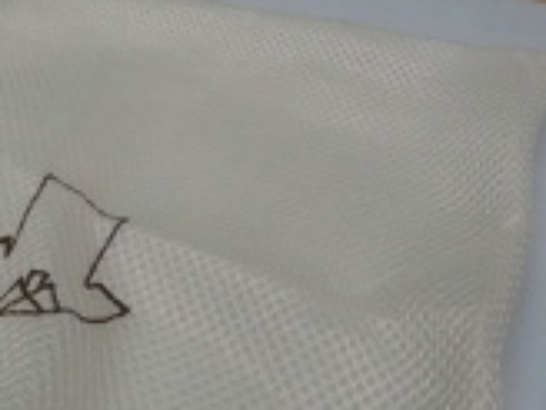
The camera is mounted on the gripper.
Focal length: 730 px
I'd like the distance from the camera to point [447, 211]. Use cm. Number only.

28.7

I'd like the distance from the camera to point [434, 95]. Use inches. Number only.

13.3

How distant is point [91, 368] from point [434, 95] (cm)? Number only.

20.5

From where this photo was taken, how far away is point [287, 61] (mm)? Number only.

354

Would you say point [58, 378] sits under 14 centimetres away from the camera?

No

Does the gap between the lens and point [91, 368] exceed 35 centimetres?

No

